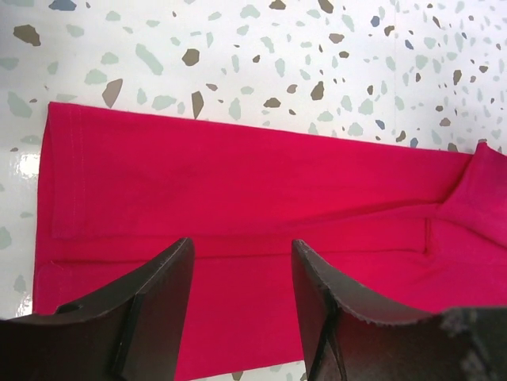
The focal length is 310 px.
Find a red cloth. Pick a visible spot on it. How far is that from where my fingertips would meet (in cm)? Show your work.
Where the fingertips would meet: pixel (241, 244), depth ≈ 14.8 cm
Red cloth: pixel (409, 220), depth ≈ 37.9 cm
Forward = object depth - fingertip depth = 37.9 - 14.8 = 23.1 cm
Right of the fingertips ≈ 19.4 cm
Down from the fingertips ≈ 0.9 cm
Distance = √(forward² + right² + down²) = √(23.1² + 19.4² + 0.9²) = 30.2 cm
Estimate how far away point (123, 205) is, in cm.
26.6
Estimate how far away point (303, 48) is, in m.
0.337
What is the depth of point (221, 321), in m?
0.294
